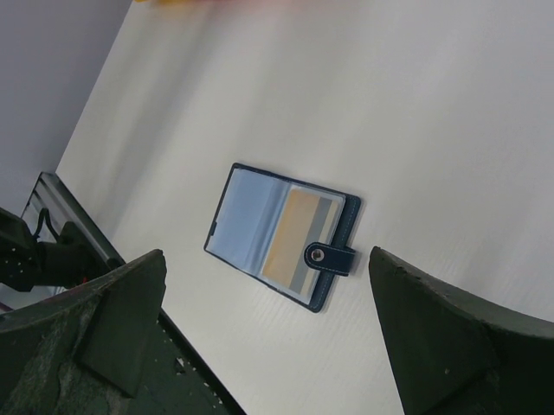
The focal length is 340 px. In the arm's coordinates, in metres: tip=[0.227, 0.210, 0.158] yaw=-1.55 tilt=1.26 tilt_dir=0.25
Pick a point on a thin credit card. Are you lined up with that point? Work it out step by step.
Thin credit card: pixel (310, 215)
Going straight down, the gripper lands at: (376, 284)
Gap right in the image ≈ -0.050 m
Gap up in the image ≈ 0.062 m
Image right, in the arm's axes = (cos(yaw), sin(yaw)) = (cos(-1.55), sin(-1.55)) = (0.021, -1.000)
Image up, in the arm's axes = (-sin(yaw), cos(yaw)) = (1.000, 0.021)
Move = gap right × image right + gap up × image up = -0.050 × (0.021, -1.000) + 0.062 × (1.000, 0.021) = (0.061, 0.051) m
Target = tip + move = (0.227, 0.210) + (0.061, 0.051) = (0.288, 0.261) m
Distance to move = √(0.061² + 0.051²) = 0.080 m
Lined up (within 0.02 m)? 0.080 ≥ 0.02, so no
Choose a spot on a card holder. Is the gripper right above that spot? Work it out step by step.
Card holder: pixel (281, 229)
Going straight down, the gripper lands at: (376, 284)
Gap right in the image ≈ -0.082 m
Gap up in the image ≈ 0.054 m
Image right, in the arm's axes = (cos(yaw), sin(yaw)) = (cos(-1.55), sin(-1.55)) = (0.021, -1.000)
Image up, in the arm's axes = (-sin(yaw), cos(yaw)) = (1.000, 0.021)
Move = gap right × image right + gap up × image up = -0.082 × (0.021, -1.000) + 0.054 × (1.000, 0.021) = (0.052, 0.083) m
Target = tip + move = (0.227, 0.210) + (0.052, 0.083) = (0.279, 0.293) m
Distance to move = √(0.052² + 0.083²) = 0.098 m
Lined up (within 0.02 m)? 0.098 ≥ 0.02, so no
